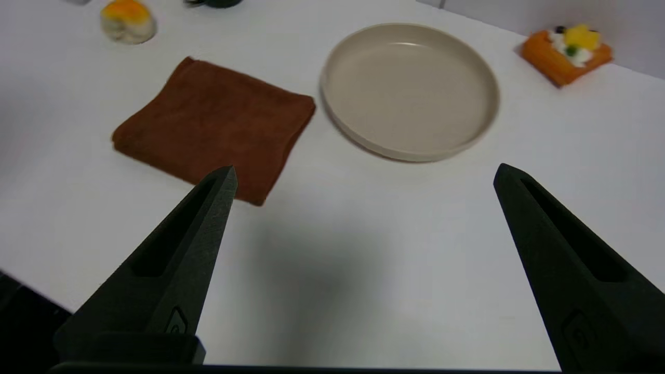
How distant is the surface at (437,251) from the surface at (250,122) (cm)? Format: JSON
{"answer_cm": 24.8}

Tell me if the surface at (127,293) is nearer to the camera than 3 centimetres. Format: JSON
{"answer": false}

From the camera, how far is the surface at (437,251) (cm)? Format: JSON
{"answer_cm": 33.6}

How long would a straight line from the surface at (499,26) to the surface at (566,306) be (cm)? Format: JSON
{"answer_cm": 57.0}

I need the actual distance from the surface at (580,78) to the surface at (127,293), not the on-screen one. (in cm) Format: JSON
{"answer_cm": 59.6}

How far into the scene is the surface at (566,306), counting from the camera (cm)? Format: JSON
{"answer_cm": 8.5}

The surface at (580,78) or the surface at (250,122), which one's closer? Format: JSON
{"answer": "surface at (250,122)"}

